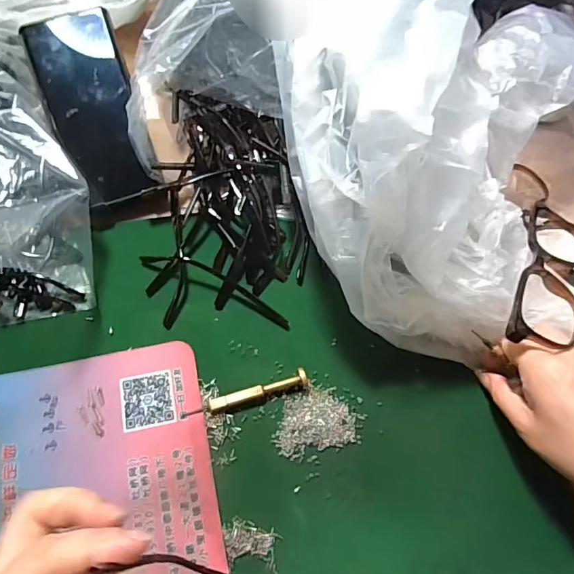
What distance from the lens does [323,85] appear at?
0.268m

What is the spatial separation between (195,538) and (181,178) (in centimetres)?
27.6

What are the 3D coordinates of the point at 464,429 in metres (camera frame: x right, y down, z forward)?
(0.128, 0.104, 0.349)

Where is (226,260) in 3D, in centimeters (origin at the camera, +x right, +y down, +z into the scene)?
(-5.3, -2.3, 37.4)

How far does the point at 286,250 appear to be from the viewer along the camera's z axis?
15.03 inches

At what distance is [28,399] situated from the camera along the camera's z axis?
0.320 metres

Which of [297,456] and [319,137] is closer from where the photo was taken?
[319,137]

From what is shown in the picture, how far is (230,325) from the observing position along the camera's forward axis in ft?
1.178

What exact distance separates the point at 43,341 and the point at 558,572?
0.396 meters

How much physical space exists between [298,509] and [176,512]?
8.4 cm

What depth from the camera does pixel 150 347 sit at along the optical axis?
1.133 feet

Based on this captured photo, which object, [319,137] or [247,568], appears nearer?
[319,137]

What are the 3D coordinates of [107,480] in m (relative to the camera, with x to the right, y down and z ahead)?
(-0.127, 0.135, 0.308)

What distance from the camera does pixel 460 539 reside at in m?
0.325

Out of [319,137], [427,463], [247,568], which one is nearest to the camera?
[319,137]

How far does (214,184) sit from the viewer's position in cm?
37.5

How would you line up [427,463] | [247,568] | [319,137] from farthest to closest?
[427,463] > [247,568] > [319,137]

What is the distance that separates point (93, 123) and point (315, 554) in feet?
1.213

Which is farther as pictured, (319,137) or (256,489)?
(256,489)

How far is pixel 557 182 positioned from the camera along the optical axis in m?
0.436

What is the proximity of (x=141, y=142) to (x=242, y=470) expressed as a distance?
0.266 metres

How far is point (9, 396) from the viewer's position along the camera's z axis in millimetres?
319

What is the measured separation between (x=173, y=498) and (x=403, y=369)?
0.193 metres
